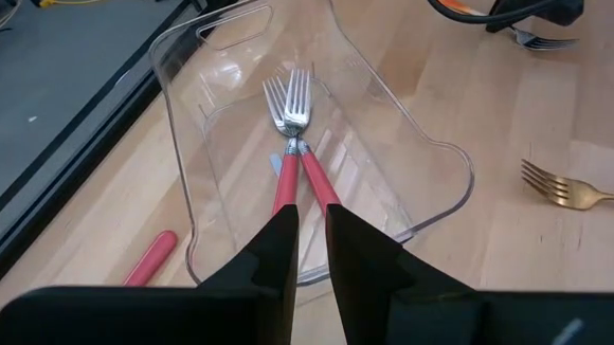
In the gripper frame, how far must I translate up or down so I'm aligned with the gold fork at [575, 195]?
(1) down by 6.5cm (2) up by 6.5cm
(1)
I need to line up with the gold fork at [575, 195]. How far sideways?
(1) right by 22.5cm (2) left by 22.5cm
(1)
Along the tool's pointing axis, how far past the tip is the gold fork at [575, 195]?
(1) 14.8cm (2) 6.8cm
(1)
